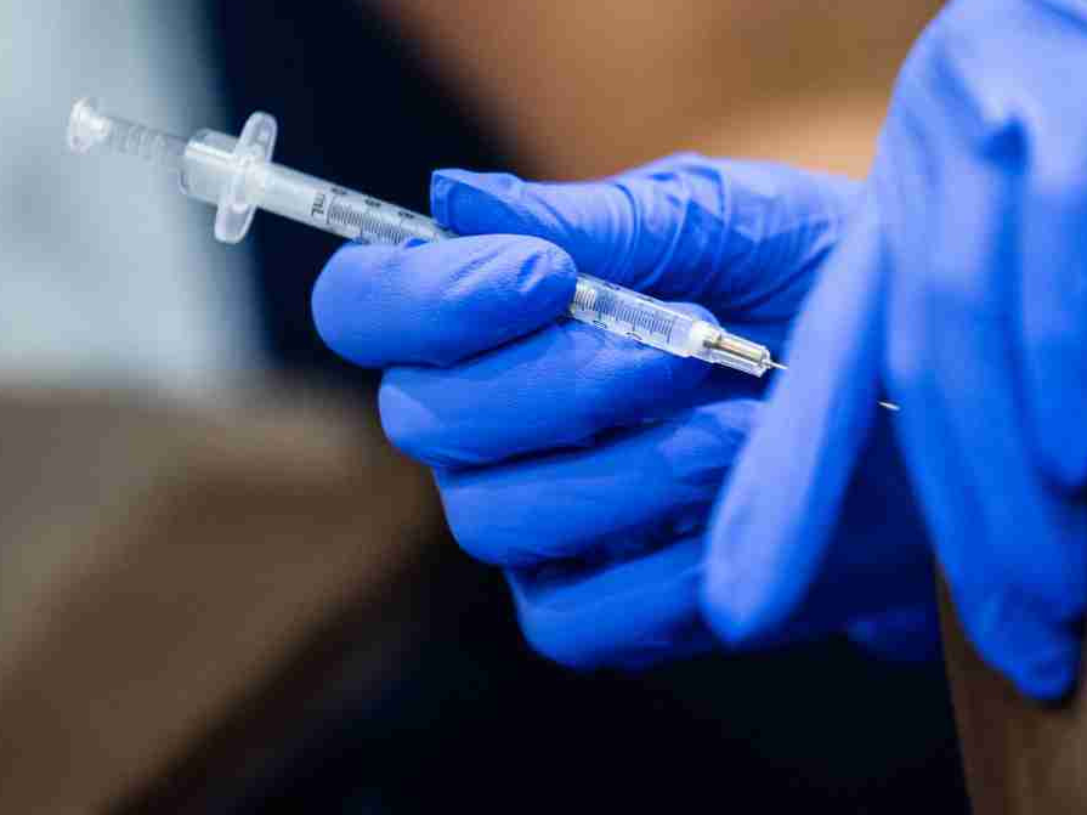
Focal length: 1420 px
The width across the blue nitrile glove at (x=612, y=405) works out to 8.3 centimeters.
